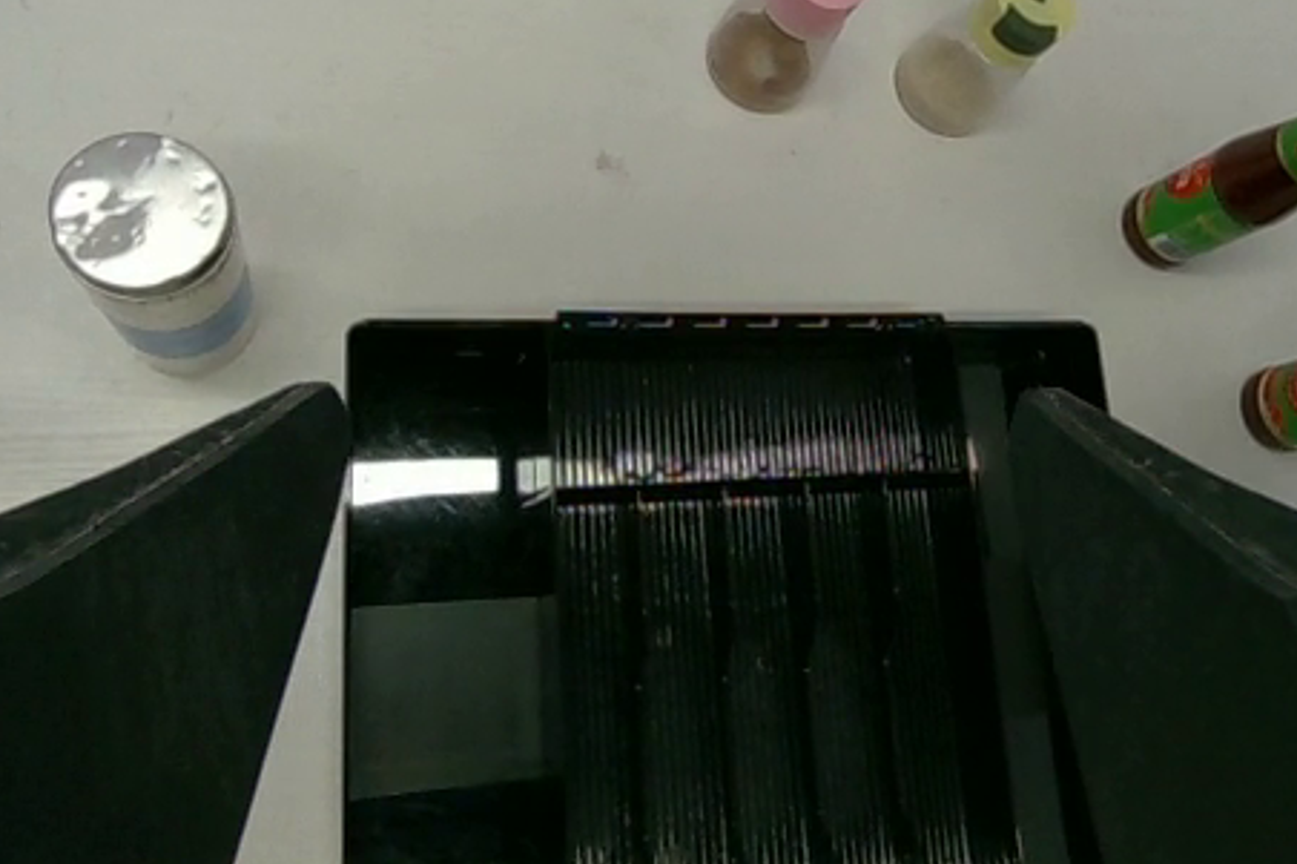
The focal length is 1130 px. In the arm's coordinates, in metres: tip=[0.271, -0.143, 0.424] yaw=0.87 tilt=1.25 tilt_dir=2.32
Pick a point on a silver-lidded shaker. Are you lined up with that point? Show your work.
Silver-lidded shaker: at (142, 205)
Going straight down, the gripper lands at: (410, 598)
Offset right in the picture ≈ -0.114 m
Offset up in the picture ≈ 0.117 m
Picture right, in the arm's axes = (cos(yaw), sin(yaw)) = (cos(0.87), sin(0.87)) = (0.645, 0.764)
Picture up, in the arm's axes = (-sin(yaw), cos(yaw)) = (-0.764, 0.645)
Move = offset right × picture right + offset up × picture up = -0.114 × (0.645, 0.764) + 0.117 × (-0.764, 0.645) = (-0.163, -0.012) m
Goal = tip + move = (0.271, -0.143) + (-0.163, -0.012) = (0.108, -0.155) m
Length of the move = √((-0.163)² + (-0.012)²) = 0.163 m
Lined up (within 0.02 m)? 0.163 ≥ 0.02, so no
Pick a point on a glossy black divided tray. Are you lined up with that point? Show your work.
Glossy black divided tray: at (695, 675)
Going straight down, the gripper lands at: (410, 598)
Offset right in the picture ≈ 0.135 m
Offset up in the picture ≈ -0.033 m
Picture right, in the arm's axes = (cos(yaw), sin(yaw)) = (cos(0.87), sin(0.87)) = (0.645, 0.764)
Picture up, in the arm's axes = (-sin(yaw), cos(yaw)) = (-0.764, 0.645)
Move = offset right × picture right + offset up × picture up = 0.135 × (0.645, 0.764) + (-0.033) × (-0.764, 0.645) = (0.112, 0.082) m
Goal = tip + move = (0.271, -0.143) + (0.112, 0.082) = (0.383, -0.061) m
Length of the move = √(0.112² + 0.082²) = 0.139 m
Lined up (within 0.02 m)? 0.139 ≥ 0.02, so no
